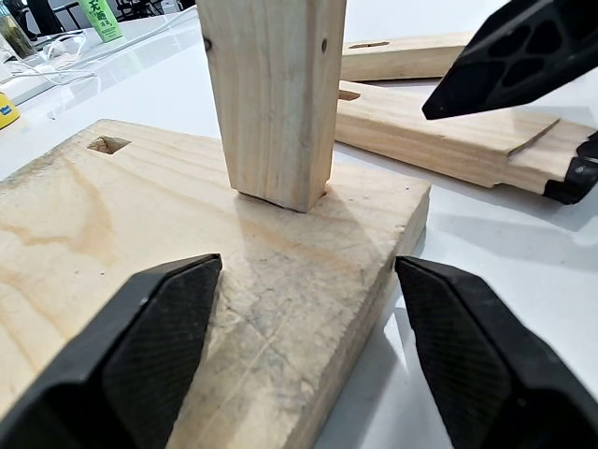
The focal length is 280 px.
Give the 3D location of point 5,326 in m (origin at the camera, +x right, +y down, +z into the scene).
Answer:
(-0.110, 0.030, 0.101)

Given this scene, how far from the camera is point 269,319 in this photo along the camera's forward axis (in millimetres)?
84

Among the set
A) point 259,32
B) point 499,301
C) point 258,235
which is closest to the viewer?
point 499,301

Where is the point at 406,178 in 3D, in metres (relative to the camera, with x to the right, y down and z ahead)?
(0.041, -0.027, 0.115)

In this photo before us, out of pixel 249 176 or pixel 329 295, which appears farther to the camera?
pixel 249 176

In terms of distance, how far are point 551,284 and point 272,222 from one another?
0.105 metres

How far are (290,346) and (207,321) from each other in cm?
2.8

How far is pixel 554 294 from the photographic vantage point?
0.099 m

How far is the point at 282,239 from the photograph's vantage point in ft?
0.340

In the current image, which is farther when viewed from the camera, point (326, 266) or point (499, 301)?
point (326, 266)

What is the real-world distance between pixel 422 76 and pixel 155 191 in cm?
20.8

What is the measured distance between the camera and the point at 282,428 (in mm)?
66

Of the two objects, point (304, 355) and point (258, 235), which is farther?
point (258, 235)

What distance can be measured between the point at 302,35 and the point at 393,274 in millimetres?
79

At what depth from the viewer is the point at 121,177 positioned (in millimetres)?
152

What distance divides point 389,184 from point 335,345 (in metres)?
0.069

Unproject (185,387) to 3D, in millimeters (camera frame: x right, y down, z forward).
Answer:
(-31, 37, 73)

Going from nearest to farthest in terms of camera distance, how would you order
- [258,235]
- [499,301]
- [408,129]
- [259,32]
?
[499,301] < [259,32] < [258,235] < [408,129]

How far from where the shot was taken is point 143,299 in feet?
0.201

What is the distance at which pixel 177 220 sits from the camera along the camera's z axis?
0.122m

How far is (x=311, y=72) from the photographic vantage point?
83 millimetres

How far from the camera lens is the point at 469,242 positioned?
122 mm

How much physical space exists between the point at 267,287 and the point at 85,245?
89mm
